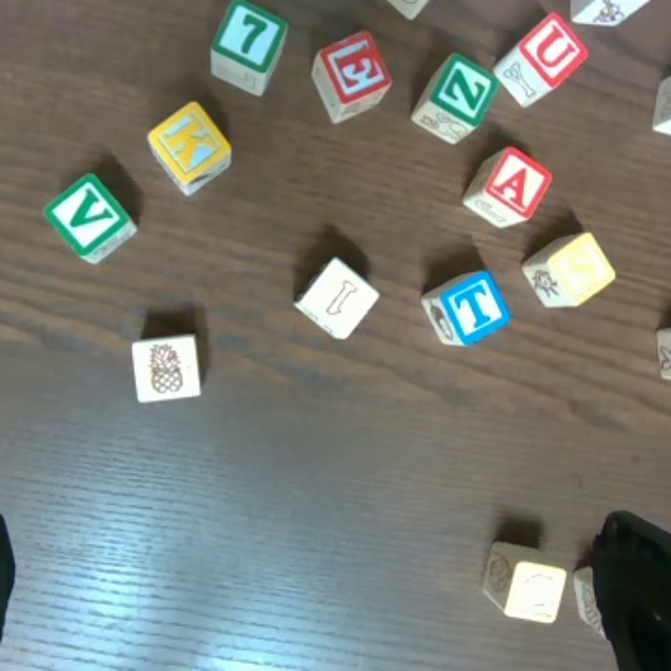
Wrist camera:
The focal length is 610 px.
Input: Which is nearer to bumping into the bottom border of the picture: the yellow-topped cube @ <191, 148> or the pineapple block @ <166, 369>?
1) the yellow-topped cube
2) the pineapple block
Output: 2)
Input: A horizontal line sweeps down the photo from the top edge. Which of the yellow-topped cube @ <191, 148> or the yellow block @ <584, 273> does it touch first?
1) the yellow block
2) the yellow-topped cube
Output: 2)
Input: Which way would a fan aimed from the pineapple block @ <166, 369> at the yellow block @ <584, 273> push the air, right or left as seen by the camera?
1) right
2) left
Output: 1)
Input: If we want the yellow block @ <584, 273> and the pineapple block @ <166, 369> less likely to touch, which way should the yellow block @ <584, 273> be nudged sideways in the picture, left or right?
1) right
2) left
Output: 1)
